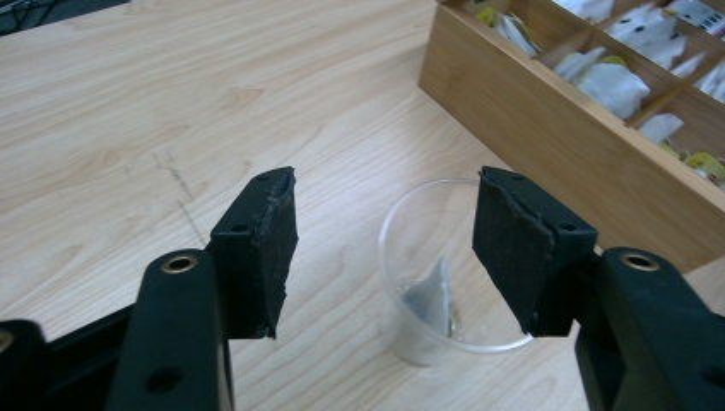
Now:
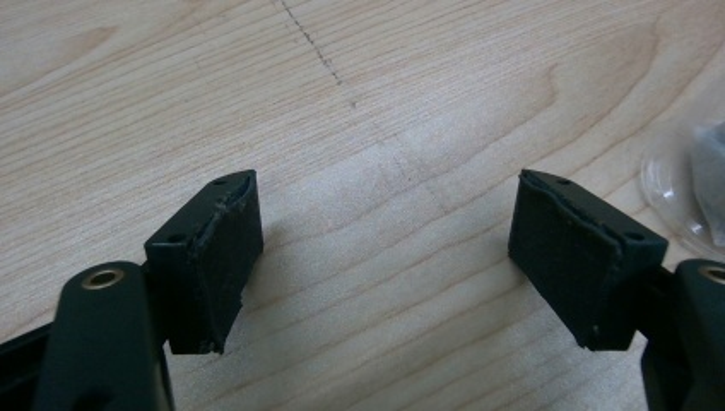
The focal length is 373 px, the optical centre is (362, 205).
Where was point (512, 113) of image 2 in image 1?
[319, 280]
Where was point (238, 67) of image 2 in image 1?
hidden
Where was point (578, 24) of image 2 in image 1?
[364, 213]
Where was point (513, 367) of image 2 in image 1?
out of view
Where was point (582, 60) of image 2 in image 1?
[362, 239]
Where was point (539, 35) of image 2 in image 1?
[340, 223]
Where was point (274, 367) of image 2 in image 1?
out of view
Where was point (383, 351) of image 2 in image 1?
out of view
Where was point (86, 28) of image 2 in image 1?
[62, 247]
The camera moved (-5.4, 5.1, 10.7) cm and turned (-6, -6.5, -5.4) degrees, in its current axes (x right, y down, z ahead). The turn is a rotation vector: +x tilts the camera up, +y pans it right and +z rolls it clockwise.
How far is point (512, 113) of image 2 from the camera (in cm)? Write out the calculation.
Match in image 1: (319, 280)
Lens distortion: small
Corrected for the turn = (319, 280) rotated by (6, 6.5, 5.4) degrees = (357, 237)
Parallax in x = 357 − 512 = -155 px
Pixels from centre = 357 − 362 = -5 px
Depth = (focal length × move right − pixels from centre × move ahead) / parallax = (373 × (-5.4) − (-5) × 10.7) / (-155) = (-2014.2 − (-53.5)) / (-155) = -1960.7 / (-155) = 12.6 cm
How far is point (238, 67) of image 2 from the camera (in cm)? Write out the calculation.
Match in image 1: hidden, so can't triangulate
Depth ≈ 13.2 cm
